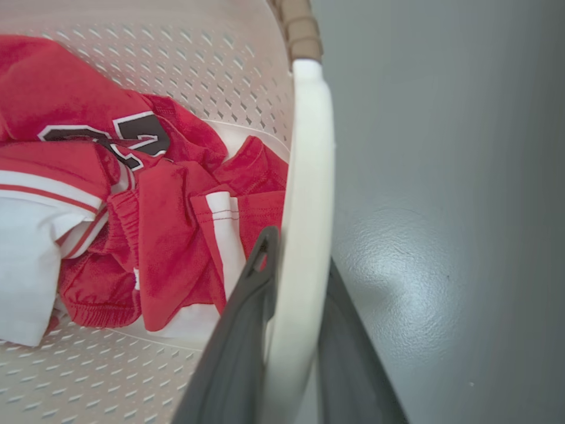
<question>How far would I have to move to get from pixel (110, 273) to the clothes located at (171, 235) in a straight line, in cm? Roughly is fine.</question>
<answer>6</answer>
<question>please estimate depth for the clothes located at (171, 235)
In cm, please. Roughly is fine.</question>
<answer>19</answer>
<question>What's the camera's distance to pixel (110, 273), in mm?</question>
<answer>203</answer>
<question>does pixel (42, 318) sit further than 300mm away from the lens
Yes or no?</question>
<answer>No.</answer>
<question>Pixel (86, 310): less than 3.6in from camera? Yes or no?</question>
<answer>No.</answer>
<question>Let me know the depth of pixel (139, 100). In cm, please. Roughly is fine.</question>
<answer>18</answer>
